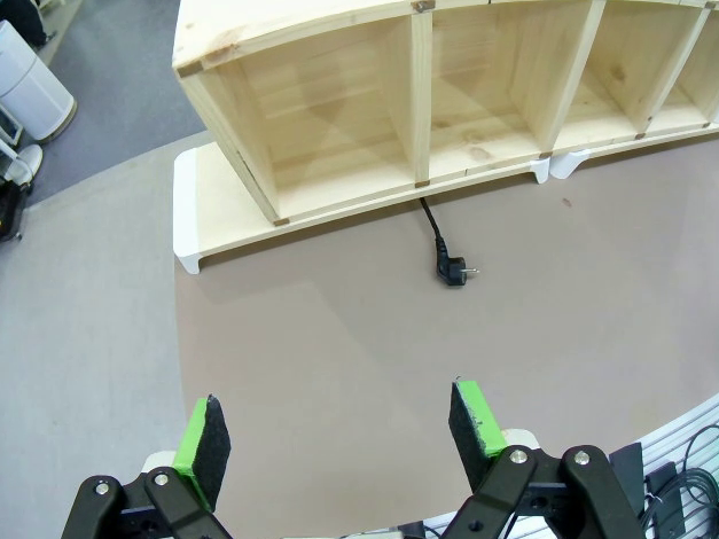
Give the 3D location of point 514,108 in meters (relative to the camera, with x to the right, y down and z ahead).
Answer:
(0.230, -0.240, 0.558)

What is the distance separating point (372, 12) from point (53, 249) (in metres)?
1.571

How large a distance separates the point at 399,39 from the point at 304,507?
53.6cm

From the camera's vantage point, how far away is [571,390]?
0.470 m

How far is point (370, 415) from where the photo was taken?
0.491 metres

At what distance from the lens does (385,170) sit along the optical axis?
0.538m

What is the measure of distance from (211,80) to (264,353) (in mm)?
348

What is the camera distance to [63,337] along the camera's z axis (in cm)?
116.1

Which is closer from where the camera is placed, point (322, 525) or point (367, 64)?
point (322, 525)

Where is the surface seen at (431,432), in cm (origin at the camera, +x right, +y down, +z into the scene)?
(8.8, 19.8, 47.5)

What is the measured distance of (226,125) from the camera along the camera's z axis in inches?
14.39

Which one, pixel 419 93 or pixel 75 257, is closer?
pixel 419 93

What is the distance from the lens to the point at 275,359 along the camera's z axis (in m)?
0.531

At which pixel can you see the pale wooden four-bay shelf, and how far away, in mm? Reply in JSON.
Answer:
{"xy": [313, 23], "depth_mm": 292}

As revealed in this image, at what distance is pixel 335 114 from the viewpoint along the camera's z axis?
1.915ft

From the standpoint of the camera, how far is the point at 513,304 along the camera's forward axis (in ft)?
1.708

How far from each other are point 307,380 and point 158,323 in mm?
828

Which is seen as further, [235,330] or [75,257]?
[75,257]
